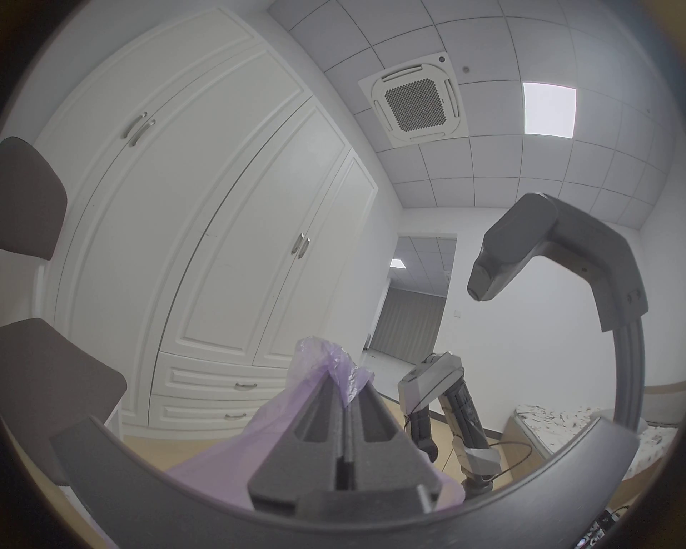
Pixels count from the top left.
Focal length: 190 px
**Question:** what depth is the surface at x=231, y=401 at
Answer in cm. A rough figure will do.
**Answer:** Looks like 66 centimeters.

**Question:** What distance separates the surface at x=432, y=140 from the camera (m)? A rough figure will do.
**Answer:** Somewhere near 1.67 meters.

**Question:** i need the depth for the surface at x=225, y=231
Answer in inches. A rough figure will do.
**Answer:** Close to 23 inches.

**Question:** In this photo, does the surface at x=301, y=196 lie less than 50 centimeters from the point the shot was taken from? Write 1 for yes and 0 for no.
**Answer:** 0

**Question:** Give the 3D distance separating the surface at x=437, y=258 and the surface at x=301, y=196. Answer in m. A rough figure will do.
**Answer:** The distance is about 4.27 meters.

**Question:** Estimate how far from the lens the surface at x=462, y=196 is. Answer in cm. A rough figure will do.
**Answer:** Approximately 227 centimeters.

